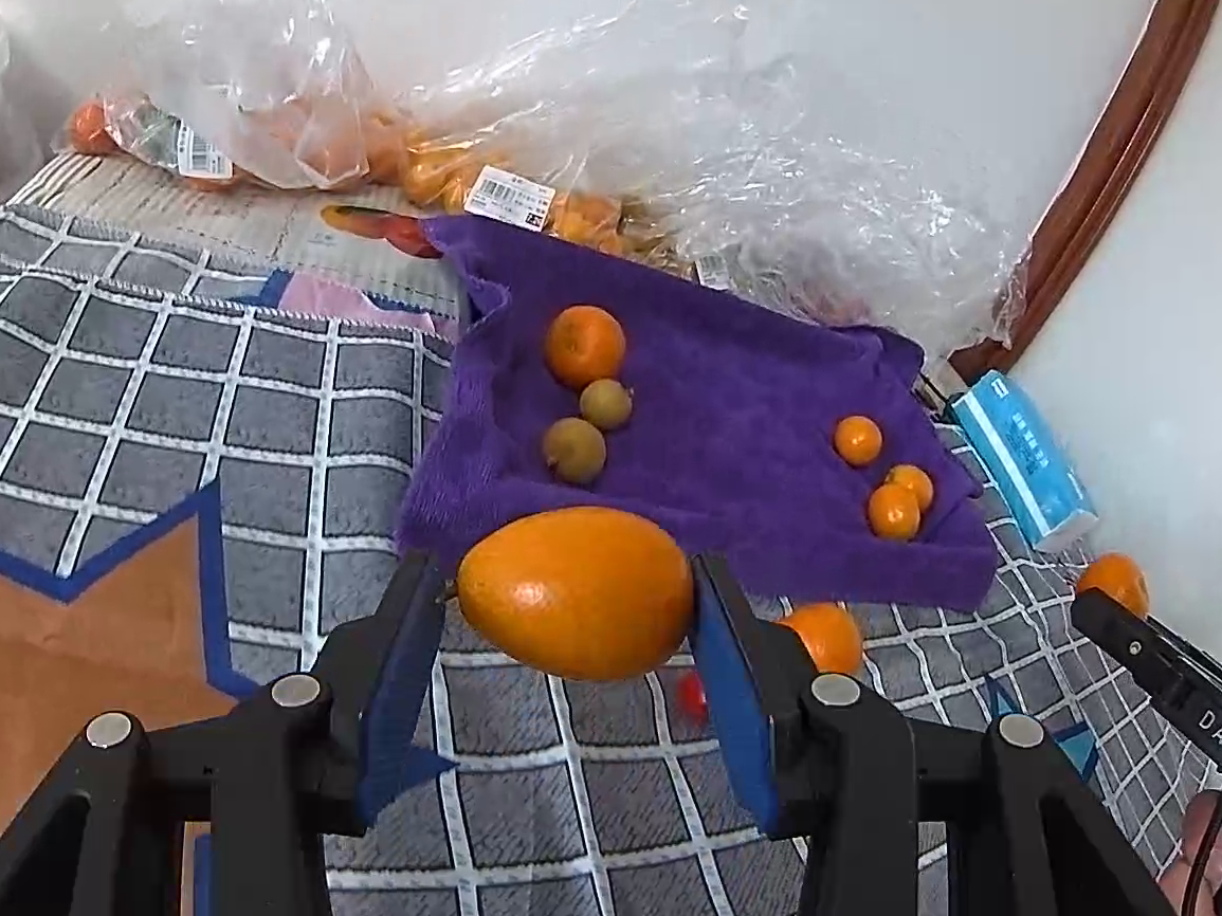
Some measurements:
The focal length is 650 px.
- Tell me: is the grey checked cloth @ (54, 379) closer to or farther from the camera than the blue tissue pack?
- closer
- Imagine someone sliding the oval orange fruit @ (577, 589) over to the grey checked cloth @ (54, 379). Right or left, in the image?
- left
- Would a person carrying the blue tissue pack over to the grey checked cloth @ (54, 379) have to move it toward the right or the left side of the photo?
- left
